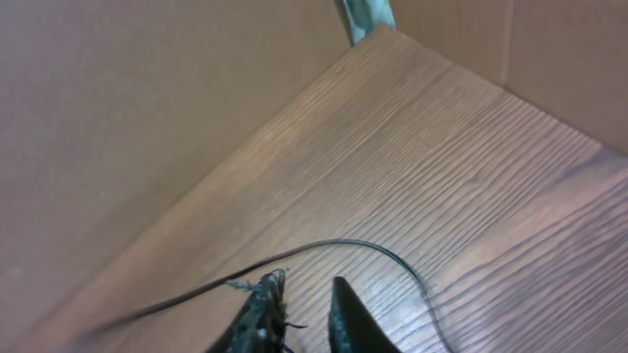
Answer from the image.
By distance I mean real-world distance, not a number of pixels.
[INFO] distance from the point at x=336, y=86 to the point at x=475, y=24: 227mm
[INFO] nearer of the point at x=381, y=60 and the point at x=346, y=208: The point at x=346, y=208
[INFO] the point at x=286, y=94 camera range: 555mm
[INFO] depth reading for the point at x=475, y=24: 375mm
